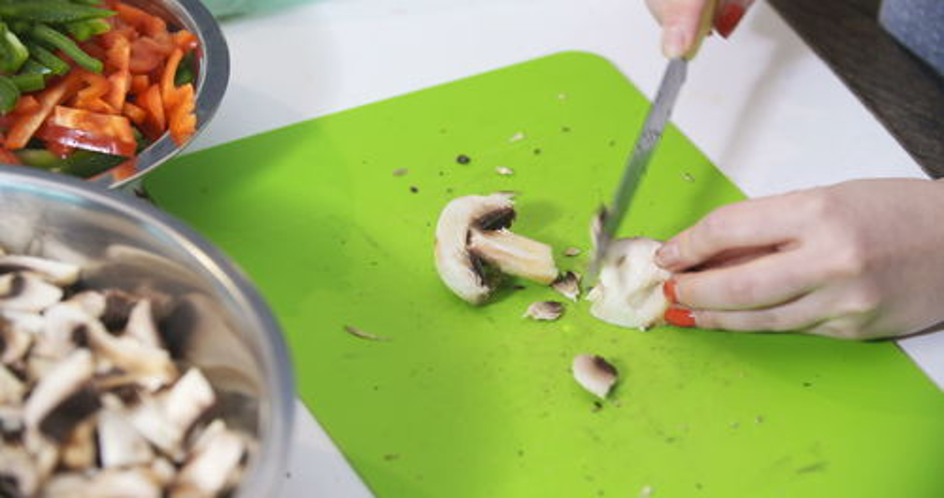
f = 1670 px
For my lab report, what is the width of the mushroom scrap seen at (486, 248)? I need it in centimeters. The span of the mushroom scrap seen at (486, 248) from edge to edge is 5.3 cm.
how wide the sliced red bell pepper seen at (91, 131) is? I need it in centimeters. The true width of the sliced red bell pepper seen at (91, 131) is 1.7 cm.
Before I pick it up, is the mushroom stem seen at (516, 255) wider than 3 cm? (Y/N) N
